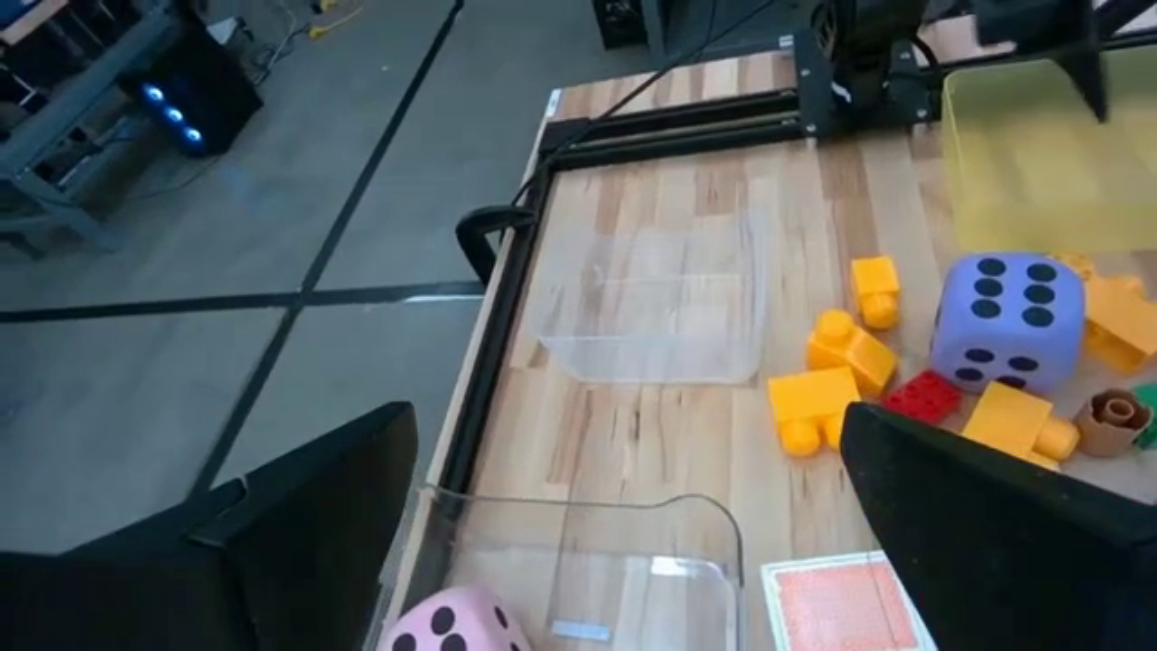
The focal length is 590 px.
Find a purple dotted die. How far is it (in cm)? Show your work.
Pixel: (1009, 315)
Endpoints: (1005, 381), (1009, 253)
Span in the image = √((1009 - 1005)² + (381 - 253)²) = 128 px
True span ≈ 9.1 cm
Depth = focal length · true span / span in the image = 590 · 9.1 / 128 = 41.9 cm
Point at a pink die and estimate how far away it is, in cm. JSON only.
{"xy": [460, 622], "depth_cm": 36.9}
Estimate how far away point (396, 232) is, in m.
2.221
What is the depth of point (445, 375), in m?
1.737
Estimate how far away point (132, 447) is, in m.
1.913
